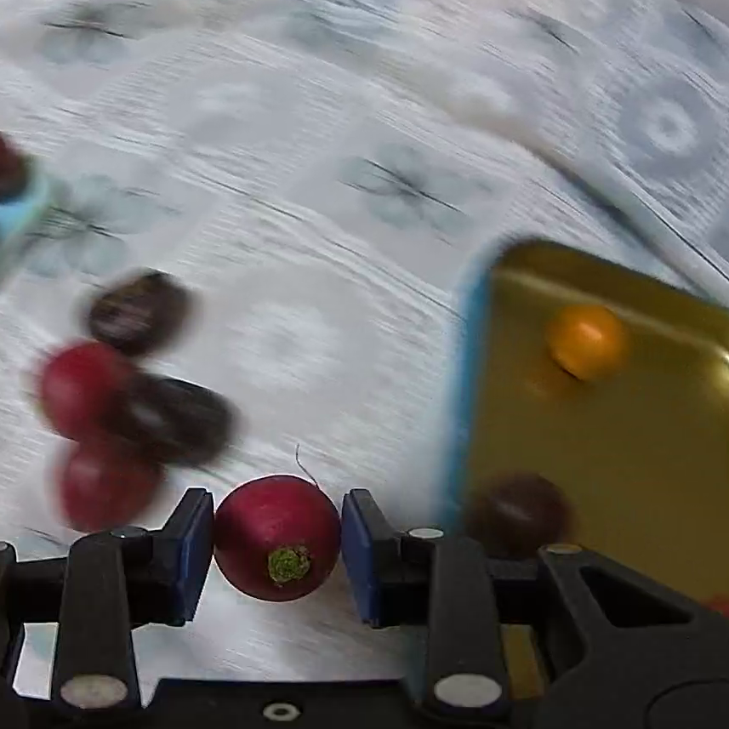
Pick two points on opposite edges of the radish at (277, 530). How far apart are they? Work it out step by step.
True size ≈ 3.1 cm
Edge pixels: (277, 475), (277, 602)
Size in pixels = 602 − 475 = 127 px
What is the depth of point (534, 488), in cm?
24.2
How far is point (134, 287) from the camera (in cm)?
27.6
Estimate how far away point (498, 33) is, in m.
0.416
